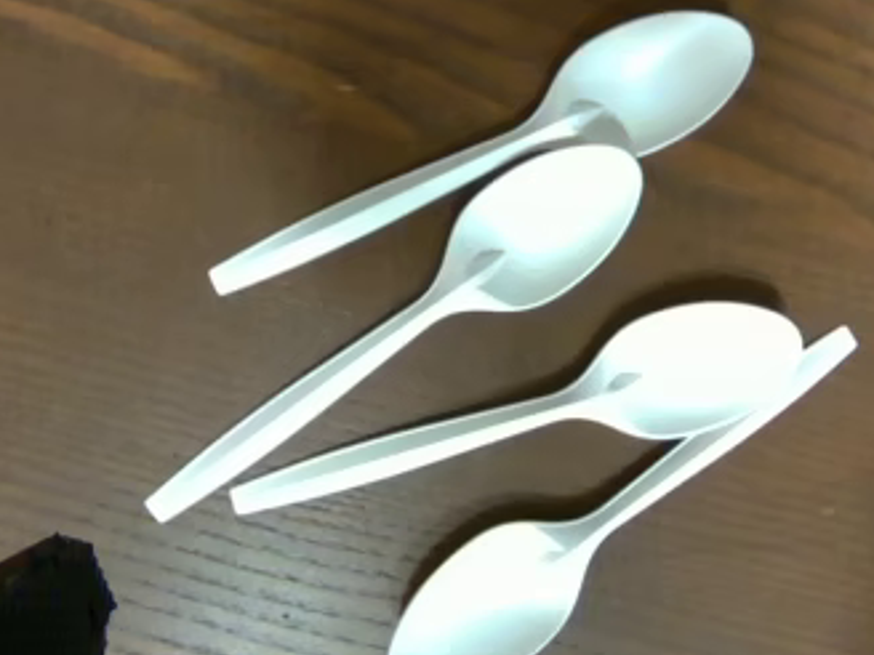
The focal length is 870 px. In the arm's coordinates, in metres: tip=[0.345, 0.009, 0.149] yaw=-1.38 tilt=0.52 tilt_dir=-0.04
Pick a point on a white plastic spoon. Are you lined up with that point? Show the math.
White plastic spoon: at (542, 224)
Where the gripper would land: (424, 420)
Gap right in the picture ≈ 0.032 m
Gap up in the picture ≈ 0.057 m
Picture right, in the arm's axes = (cos(yaw), sin(yaw)) = (cos(-1.38), sin(-1.38)) = (0.190, -0.982)
Picture up, in the arm's axes = (-sin(yaw), cos(yaw)) = (0.982, 0.190)
Move = gap right × picture right + gap up × picture up = 0.032 × (0.190, -0.982) + 0.057 × (0.982, 0.190) = (0.062, -0.021) m
New position = tip + move = (0.345, 0.009) + (0.062, -0.021) = (0.407, -0.012) m
Distance to move = √(0.062² + (-0.021)²) = 0.065 m
Lined up (within 0.02 m)? 0.065 ≥ 0.02, so no
